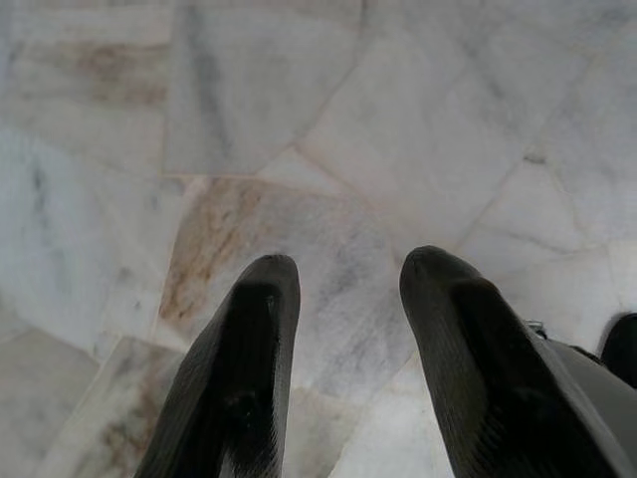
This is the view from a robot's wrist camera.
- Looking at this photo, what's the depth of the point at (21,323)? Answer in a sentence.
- I'd estimate 30.6 inches.
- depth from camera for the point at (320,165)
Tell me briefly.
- Looks like 27.6 inches.
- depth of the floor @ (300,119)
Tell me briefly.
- Roughly 27.9 inches.
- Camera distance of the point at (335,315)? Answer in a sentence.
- It's roughly 26.9 inches from the lens.
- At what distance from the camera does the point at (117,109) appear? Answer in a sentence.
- The point at (117,109) sits about 31.5 inches away.
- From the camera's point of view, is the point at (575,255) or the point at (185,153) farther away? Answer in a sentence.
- That would be the point at (185,153).
